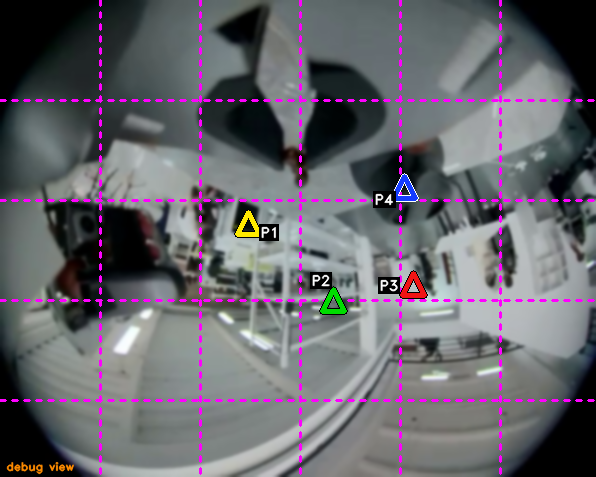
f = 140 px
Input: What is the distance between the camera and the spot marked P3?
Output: 13.5 ft.
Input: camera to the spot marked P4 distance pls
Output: 0.4 ft.
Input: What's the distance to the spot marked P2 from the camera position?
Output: 6.3 ft.
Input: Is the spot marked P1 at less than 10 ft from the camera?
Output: Yes.
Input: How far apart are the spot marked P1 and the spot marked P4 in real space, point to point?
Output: 7.1 ft.
